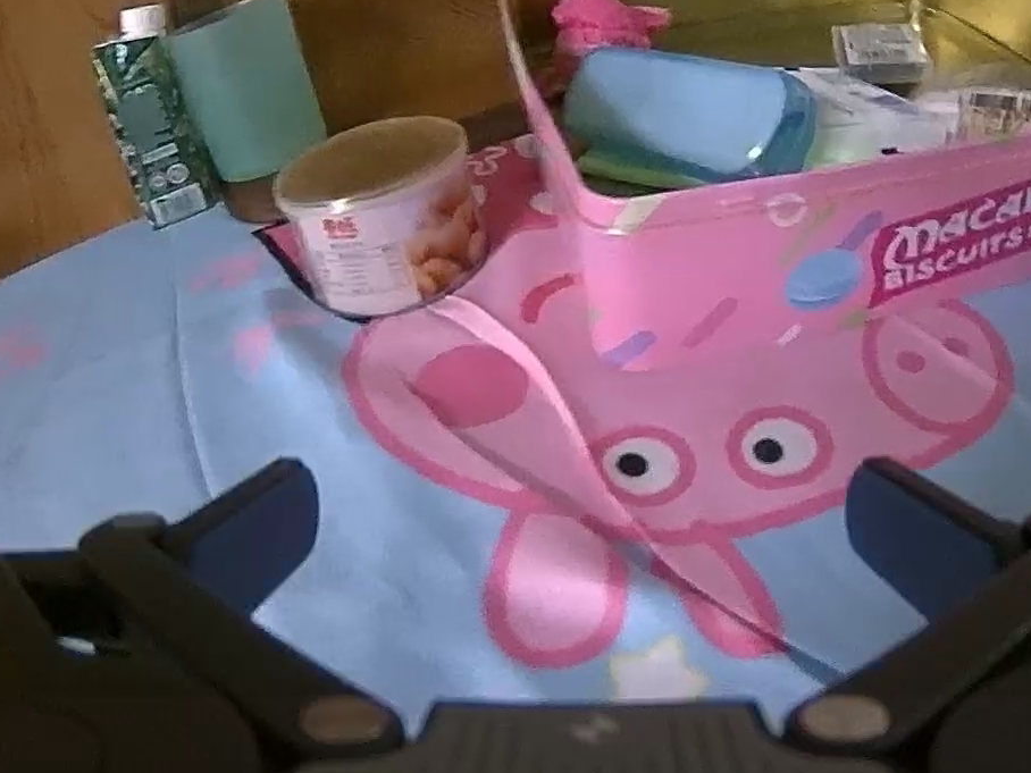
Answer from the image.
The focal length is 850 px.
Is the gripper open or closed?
The gripper is open.

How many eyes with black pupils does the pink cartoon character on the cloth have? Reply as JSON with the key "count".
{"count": 2}

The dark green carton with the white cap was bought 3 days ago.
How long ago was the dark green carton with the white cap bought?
3 days ago

i need the depth for the green carton at (148, 132)
45.4 cm

What's the camera's distance to the pink soft toy at (608, 24)?
45.6 cm

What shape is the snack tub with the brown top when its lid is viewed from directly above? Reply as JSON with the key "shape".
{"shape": "round"}

Ignore everything else; how wide is the snack can at (386, 217)?
7.8 cm

